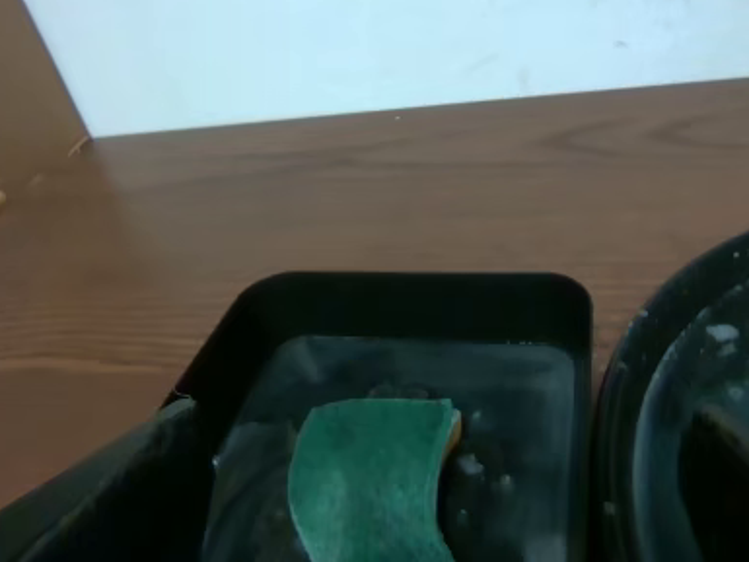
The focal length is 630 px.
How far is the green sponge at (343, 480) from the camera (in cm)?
25.1
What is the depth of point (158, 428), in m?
0.081
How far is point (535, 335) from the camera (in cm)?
33.0
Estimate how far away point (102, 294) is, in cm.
44.1
